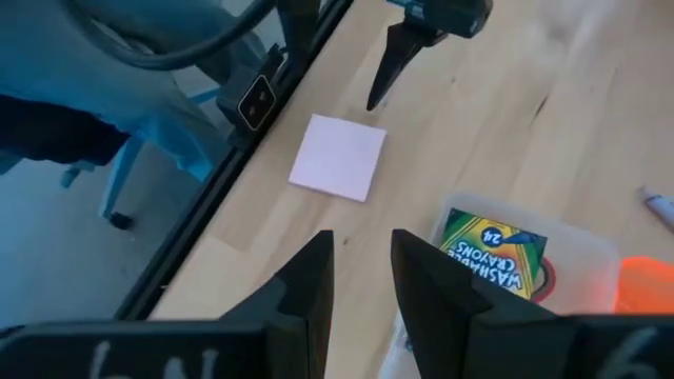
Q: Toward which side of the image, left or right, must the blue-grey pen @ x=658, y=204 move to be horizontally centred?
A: left
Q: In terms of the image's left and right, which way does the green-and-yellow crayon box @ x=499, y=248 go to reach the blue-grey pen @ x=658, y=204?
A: right
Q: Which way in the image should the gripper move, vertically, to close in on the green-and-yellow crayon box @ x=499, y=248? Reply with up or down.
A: down
